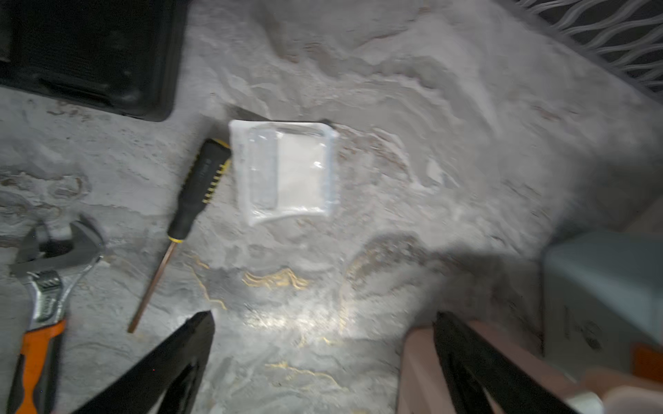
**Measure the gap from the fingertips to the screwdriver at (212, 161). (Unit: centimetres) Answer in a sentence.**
The Euclidean distance from the gripper fingertips to the screwdriver at (212, 161) is 16.6 centimetres.

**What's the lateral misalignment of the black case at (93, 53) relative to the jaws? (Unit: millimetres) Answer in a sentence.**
In the left-right direction, the black case at (93, 53) is displaced from the claw by 154 millimetres to the left.

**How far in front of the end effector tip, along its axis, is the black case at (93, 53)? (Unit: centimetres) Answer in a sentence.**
Along where the gripper points, the separation between its tips and the black case at (93, 53) is 11.4 centimetres.

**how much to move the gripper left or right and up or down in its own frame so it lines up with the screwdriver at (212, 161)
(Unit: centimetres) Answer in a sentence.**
To center the screwdriver at (212, 161) on the tool axis, the gripper moves 9.9 centimetres to the left and 2.2 centimetres up.

